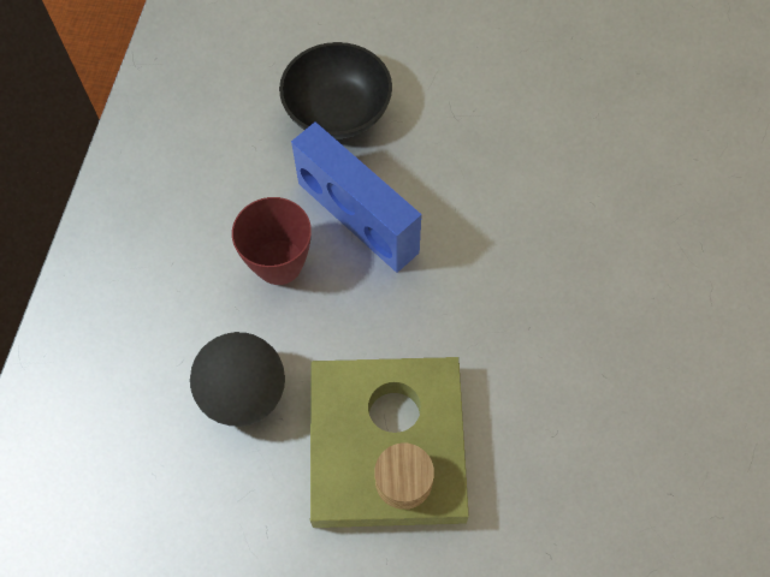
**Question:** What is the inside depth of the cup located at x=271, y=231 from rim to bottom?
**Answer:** ~4.9 centimeters.

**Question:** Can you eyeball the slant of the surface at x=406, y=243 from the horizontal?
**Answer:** ~90°.

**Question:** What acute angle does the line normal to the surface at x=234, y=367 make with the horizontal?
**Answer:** ~83°.

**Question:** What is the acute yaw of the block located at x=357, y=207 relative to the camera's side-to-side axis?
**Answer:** ~45°.

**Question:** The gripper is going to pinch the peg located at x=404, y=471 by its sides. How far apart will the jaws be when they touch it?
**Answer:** ~3.9 centimeters.

